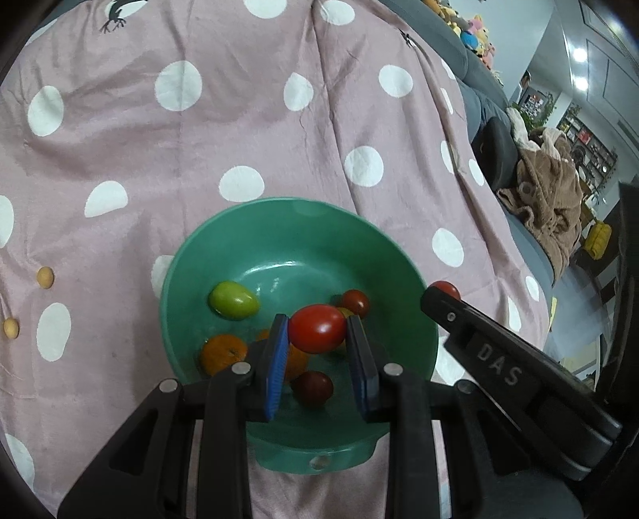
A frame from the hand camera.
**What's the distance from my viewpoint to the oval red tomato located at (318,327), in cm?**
11.0 centimetres.

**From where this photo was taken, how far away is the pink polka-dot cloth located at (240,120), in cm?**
30.8 centimetres.

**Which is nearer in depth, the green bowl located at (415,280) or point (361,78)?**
The green bowl located at (415,280).

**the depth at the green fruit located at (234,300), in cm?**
19.7 centimetres.

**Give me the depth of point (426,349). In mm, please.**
167 millimetres.

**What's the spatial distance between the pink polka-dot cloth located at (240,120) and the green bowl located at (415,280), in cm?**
32.1 centimetres.

